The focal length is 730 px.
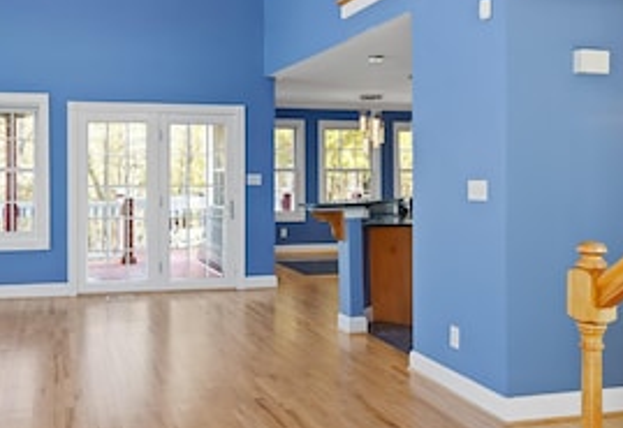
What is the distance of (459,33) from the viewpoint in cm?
441

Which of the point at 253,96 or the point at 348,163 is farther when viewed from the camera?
the point at 348,163

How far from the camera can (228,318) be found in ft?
22.1

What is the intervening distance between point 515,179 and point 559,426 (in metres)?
1.31

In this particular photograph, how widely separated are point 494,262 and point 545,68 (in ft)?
3.58

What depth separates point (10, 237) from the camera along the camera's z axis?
7.53m

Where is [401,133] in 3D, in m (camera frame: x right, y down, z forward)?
(1.51, -1.42, 12.64)

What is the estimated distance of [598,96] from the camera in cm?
416

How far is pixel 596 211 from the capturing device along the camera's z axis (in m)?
4.21

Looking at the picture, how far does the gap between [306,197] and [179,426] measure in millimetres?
8564

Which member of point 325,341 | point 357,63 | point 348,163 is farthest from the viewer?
point 348,163

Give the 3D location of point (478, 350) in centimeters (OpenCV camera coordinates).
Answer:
(92, 75, 436)

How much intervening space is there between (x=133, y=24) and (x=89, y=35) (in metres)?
0.50

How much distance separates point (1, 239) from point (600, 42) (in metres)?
6.04

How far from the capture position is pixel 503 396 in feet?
13.5

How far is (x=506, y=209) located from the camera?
405cm

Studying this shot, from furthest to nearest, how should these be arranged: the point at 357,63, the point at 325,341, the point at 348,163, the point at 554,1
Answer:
the point at 348,163, the point at 357,63, the point at 325,341, the point at 554,1

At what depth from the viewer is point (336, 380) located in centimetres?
481

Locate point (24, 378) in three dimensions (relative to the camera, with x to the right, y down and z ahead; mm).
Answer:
(-1863, 1054, 4687)

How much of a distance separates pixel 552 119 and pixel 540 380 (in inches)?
55.3

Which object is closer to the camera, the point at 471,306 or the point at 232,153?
the point at 471,306

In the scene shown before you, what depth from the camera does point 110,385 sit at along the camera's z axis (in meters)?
4.58

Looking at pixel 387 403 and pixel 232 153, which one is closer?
pixel 387 403
